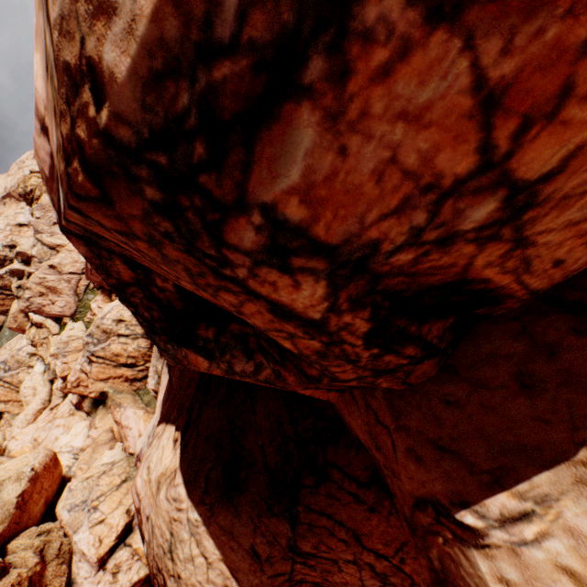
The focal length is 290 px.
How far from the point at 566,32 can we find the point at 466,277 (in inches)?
84.3

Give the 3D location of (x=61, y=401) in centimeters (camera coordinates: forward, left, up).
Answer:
(3953, 3119, -1452)

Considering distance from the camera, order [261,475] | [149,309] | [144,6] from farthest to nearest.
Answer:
[261,475]
[149,309]
[144,6]

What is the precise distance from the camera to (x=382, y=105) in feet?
7.09

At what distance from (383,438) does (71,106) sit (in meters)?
6.76

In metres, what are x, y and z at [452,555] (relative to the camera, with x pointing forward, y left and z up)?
(4.53, -2.46, -4.04)

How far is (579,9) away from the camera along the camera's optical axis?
5.94ft

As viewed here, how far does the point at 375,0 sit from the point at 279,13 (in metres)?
0.61

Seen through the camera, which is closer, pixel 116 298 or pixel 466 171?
pixel 466 171

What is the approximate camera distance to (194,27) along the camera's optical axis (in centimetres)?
203

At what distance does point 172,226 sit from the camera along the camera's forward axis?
3.12 metres

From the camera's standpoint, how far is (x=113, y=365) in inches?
1326

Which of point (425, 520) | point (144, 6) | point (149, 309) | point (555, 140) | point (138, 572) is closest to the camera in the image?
point (144, 6)

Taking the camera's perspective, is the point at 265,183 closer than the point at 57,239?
Yes

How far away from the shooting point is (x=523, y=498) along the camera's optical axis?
3.83 meters

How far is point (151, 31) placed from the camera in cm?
210

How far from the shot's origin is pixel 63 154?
3324 mm

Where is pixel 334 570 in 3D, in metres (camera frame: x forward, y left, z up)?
(8.59, -1.19, -8.09)

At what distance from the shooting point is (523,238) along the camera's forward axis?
293 cm

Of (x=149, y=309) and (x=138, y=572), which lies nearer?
(x=149, y=309)

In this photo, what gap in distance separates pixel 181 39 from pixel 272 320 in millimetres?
2974

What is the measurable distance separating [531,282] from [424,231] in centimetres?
202

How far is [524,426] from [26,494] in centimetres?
3478
